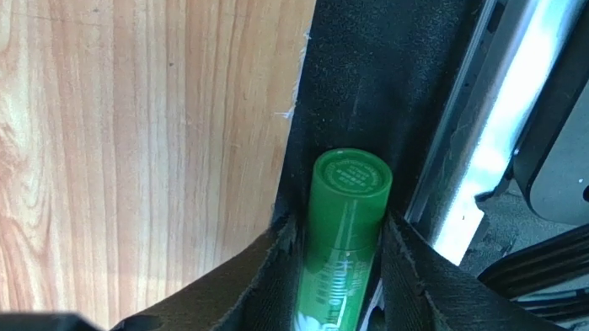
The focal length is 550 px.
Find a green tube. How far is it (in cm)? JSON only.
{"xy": [339, 276], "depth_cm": 13.8}
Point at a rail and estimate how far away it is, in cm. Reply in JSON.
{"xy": [503, 82], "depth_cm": 10.5}
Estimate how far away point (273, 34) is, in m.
0.099
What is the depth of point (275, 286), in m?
0.106
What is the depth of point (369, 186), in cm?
12.4
